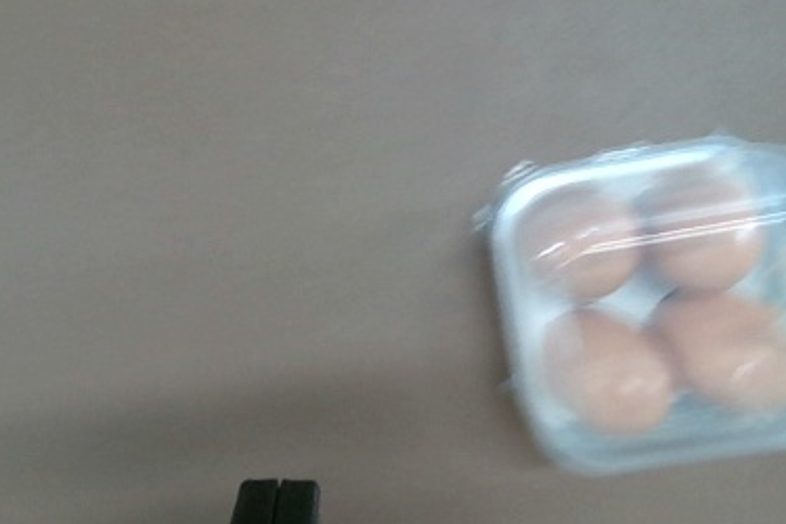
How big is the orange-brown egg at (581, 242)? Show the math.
Actual span ≈ 4.0 cm
Edge pixels: (529, 216), (634, 268)
Apparent span = √((634 - 529)² + (268 - 216)²) = 117 px
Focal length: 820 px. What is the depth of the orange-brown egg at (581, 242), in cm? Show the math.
Depth = focal length · actual span / apparent span = 820 · 4.0 / 117 = 28.0 cm
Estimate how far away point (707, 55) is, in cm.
32.1
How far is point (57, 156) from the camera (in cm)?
35.2
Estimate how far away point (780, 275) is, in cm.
29.5
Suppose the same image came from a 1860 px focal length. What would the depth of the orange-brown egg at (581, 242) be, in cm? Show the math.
Depth = focal length · actual span / apparent span = 1860 · 4.0 / 117 = 63.6 cm
